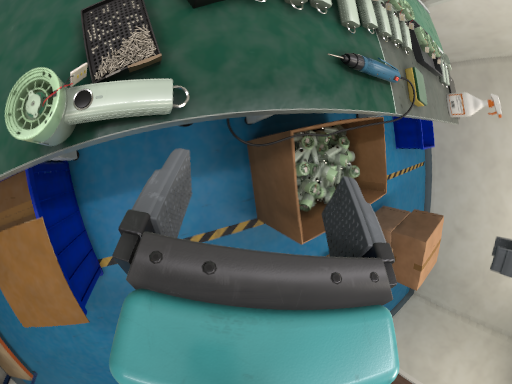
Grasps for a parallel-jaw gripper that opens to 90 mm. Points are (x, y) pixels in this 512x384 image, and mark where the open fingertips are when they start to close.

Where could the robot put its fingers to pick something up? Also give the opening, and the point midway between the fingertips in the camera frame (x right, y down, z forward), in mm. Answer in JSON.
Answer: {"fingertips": [[63, 68], [67, 143]], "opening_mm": 78, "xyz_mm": [-175, -80, 115]}

